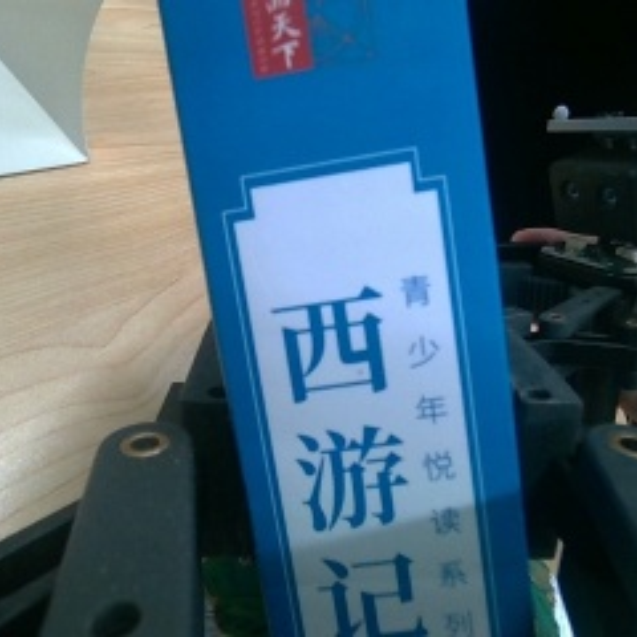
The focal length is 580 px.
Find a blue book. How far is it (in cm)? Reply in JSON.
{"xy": [327, 110], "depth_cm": 5.6}
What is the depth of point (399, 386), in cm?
6.1
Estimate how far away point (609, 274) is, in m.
0.21
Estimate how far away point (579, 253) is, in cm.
22.5
